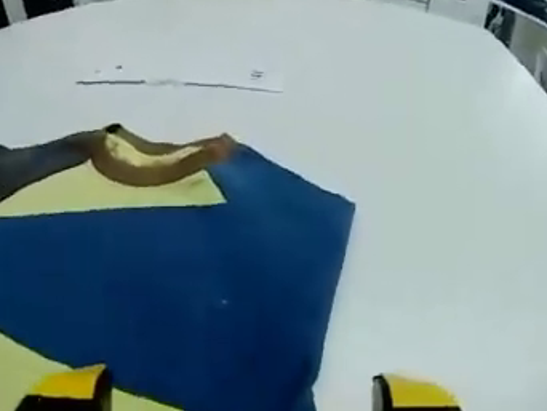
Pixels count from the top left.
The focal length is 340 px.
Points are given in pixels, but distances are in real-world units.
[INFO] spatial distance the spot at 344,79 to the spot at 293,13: 32.4 cm
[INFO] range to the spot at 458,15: 165.1 cm
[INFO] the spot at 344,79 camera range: 38.6 cm
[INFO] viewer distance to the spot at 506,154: 30.0 cm
